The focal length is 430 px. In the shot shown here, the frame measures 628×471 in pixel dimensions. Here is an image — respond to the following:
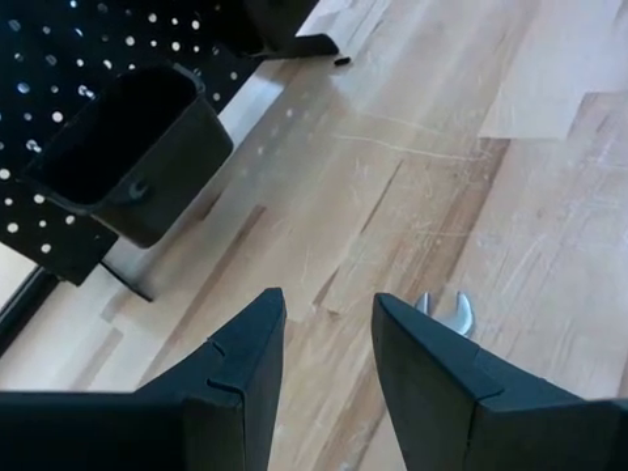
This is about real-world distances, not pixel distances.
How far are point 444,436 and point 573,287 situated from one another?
132 millimetres

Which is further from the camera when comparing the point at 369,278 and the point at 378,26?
the point at 378,26

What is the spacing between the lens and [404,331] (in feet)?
0.266

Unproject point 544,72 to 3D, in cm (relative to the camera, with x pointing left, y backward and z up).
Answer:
(-12.9, -24.4, 9.1)

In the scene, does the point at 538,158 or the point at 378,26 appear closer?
the point at 538,158

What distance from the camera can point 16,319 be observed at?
1.177 ft

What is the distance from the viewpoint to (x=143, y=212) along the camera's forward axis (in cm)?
23.4

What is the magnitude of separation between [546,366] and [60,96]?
32.4 cm

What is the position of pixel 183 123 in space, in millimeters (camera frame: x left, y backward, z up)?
(70, -225, 60)

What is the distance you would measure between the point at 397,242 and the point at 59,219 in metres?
0.239

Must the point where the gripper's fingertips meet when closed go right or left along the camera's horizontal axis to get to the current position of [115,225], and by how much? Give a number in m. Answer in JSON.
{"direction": "left", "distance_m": 0.113}

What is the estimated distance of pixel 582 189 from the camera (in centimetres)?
19.3

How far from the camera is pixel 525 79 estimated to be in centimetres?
24.9

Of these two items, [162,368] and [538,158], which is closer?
[538,158]

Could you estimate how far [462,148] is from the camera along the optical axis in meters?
0.241

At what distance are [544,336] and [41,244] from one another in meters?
0.311

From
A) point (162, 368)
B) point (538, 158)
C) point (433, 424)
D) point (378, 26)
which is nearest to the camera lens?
point (433, 424)

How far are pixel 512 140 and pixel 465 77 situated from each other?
0.068 meters

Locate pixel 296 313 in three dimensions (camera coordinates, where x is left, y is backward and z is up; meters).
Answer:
(0.010, -0.228, -0.042)

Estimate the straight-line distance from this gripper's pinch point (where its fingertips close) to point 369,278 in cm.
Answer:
11.2

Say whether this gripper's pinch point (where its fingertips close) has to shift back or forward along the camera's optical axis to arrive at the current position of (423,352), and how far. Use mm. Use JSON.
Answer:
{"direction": "back", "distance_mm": 36}

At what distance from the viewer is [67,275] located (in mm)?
306

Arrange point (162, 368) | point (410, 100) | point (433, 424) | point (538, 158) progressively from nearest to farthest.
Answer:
point (433, 424)
point (538, 158)
point (162, 368)
point (410, 100)

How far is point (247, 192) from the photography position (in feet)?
1.037

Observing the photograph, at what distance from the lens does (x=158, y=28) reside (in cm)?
32.2

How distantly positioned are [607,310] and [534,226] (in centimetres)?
4.6

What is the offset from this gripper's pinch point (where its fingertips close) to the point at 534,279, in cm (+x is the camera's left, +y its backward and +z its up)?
(-8.7, -7.0, 0.2)
